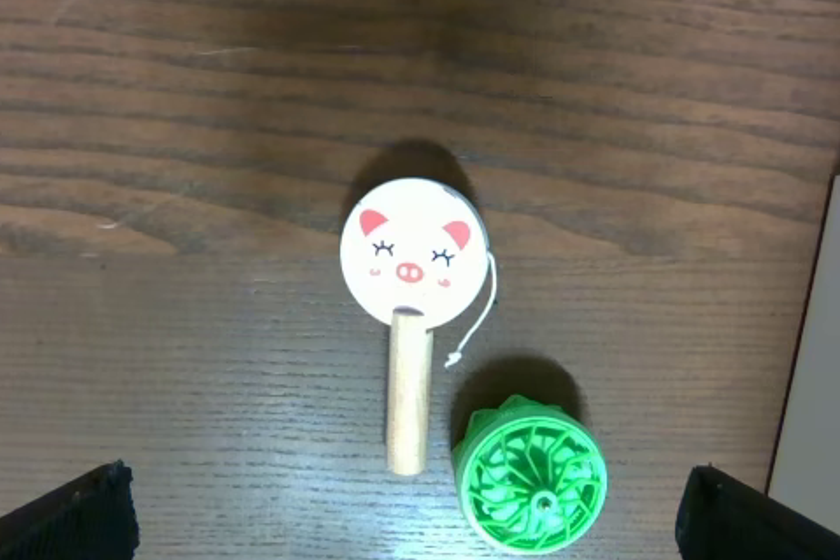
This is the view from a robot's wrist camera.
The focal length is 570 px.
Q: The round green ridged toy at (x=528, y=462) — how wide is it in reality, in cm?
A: About 5.1 centimeters, judging by the image.
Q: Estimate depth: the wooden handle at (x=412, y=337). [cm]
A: Roughly 19.1 centimeters.
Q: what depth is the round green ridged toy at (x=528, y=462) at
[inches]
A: The depth is 7.5 inches.
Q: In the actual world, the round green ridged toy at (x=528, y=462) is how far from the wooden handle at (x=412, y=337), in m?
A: Roughly 0.057 meters in a straight line.
